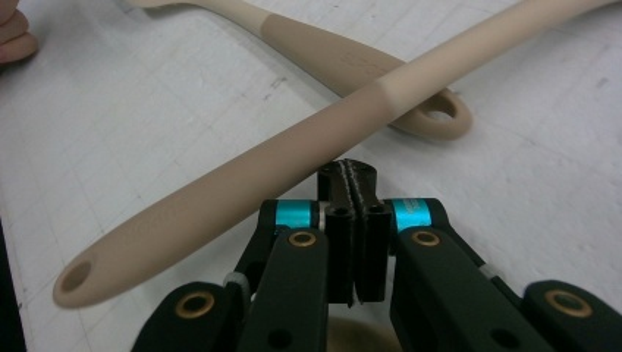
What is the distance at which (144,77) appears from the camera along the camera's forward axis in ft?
0.674

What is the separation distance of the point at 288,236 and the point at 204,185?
0.029 m

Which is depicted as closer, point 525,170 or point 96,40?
point 525,170

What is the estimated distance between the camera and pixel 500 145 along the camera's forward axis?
0.359 feet

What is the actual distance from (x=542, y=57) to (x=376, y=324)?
11.5 cm

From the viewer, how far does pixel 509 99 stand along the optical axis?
0.116 meters

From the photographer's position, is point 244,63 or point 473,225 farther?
point 244,63

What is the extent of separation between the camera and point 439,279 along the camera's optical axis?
57mm

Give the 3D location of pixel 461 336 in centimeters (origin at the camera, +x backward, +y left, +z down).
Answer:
(-4.6, -2.2, 2.3)

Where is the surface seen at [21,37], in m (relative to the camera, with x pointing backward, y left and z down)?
(-0.272, 0.248, -0.118)

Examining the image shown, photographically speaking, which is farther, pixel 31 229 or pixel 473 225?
pixel 31 229

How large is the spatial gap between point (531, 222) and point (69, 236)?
0.659 ft

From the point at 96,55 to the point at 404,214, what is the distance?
0.270 m

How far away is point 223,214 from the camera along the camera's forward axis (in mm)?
83

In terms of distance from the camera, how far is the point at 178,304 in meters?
0.055

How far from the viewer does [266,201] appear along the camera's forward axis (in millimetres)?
86

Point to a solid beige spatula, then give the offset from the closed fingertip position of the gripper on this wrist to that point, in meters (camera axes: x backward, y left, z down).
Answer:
[257,176], offset (0.029, 0.023, -0.006)

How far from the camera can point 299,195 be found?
0.115m
